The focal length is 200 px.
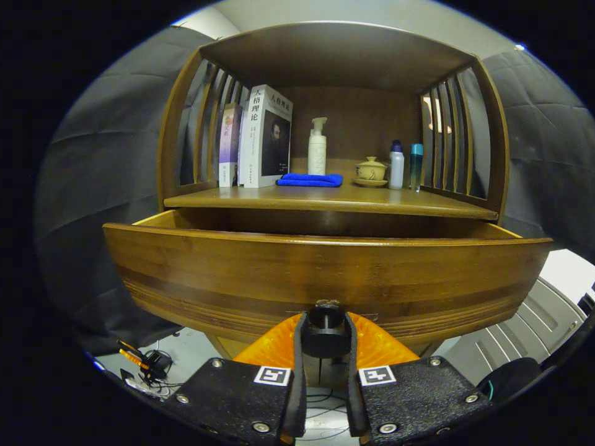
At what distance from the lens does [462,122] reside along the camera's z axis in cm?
26.5

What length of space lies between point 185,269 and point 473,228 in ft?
1.237

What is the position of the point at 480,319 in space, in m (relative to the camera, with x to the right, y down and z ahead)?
(0.191, 0.119, 0.123)

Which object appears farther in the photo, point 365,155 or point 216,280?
point 365,155

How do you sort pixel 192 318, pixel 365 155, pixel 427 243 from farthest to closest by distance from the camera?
pixel 365 155 → pixel 192 318 → pixel 427 243

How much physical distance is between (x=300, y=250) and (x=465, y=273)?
5.35 inches

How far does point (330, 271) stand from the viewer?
0.441 feet

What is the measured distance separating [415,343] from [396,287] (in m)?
0.085

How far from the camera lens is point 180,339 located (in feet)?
2.511

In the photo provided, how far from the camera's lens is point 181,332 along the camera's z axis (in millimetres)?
814

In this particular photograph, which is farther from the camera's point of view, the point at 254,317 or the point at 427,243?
the point at 254,317

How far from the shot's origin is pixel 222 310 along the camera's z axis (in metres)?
0.160

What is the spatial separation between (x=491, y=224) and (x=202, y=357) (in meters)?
1.140

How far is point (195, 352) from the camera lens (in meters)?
0.691

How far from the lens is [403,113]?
460 mm

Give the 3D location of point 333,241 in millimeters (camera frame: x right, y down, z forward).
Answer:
(23, 14, 130)

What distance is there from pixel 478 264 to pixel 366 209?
148 millimetres

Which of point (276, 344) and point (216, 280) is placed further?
point (216, 280)

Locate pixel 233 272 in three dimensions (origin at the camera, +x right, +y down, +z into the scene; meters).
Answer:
(-0.050, 0.043, 0.147)

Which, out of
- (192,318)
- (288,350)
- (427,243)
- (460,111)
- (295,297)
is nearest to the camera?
(288,350)

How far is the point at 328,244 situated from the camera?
130 mm

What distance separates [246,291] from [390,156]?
0.441 m

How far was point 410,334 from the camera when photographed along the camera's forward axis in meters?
0.136
